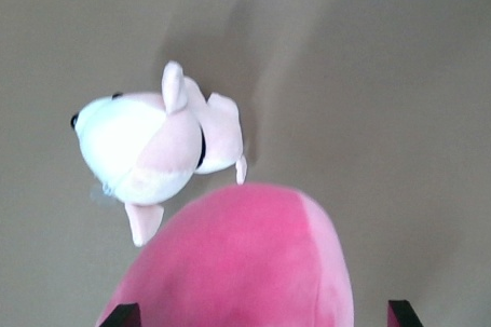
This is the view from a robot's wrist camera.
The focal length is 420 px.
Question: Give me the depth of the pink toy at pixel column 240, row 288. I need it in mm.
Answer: 187

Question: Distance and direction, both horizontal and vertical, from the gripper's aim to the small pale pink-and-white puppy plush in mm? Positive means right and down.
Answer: [-112, -49]

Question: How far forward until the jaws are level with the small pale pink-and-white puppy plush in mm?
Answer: 195

